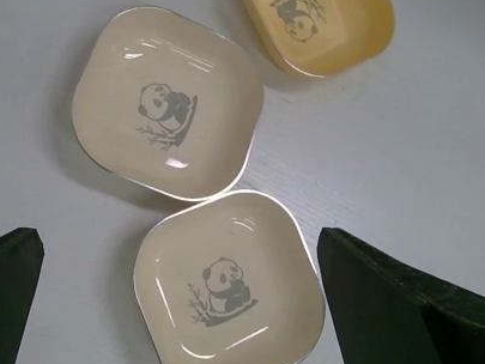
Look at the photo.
The real-world width of the cream plate at (x=167, y=101) is close to 141 millimeters.
In camera coordinates, the yellow plate at (x=319, y=6) has a depth of 457 millimeters.
